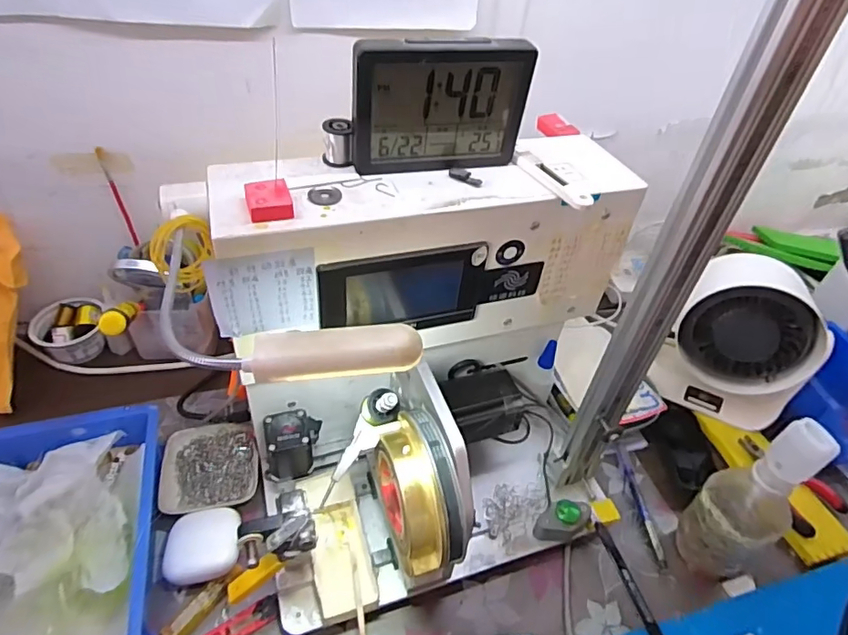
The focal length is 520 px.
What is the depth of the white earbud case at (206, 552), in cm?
50.2
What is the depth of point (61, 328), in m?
0.64
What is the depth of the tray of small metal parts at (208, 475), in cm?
56.3
